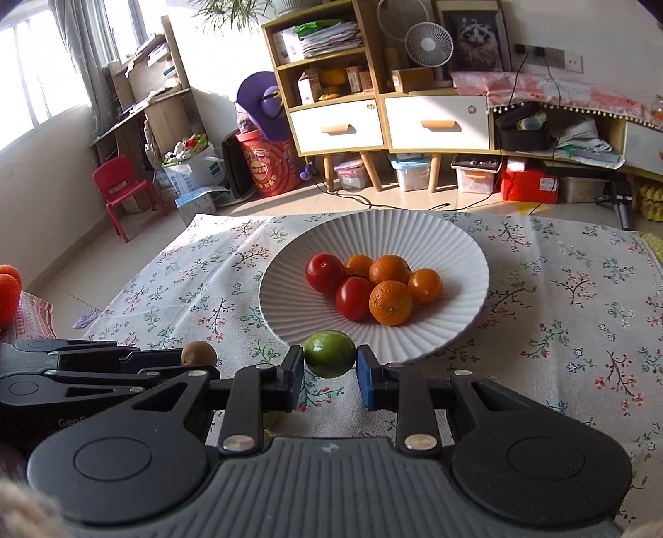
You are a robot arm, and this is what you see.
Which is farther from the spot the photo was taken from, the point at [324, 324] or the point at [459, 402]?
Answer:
the point at [324, 324]
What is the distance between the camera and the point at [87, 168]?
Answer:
171.2 centimeters
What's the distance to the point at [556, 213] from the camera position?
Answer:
83.5 centimeters
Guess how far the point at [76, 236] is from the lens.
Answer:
173.1 centimeters
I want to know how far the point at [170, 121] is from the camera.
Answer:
145.4 centimeters
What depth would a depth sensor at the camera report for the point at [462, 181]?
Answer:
102.9 centimeters
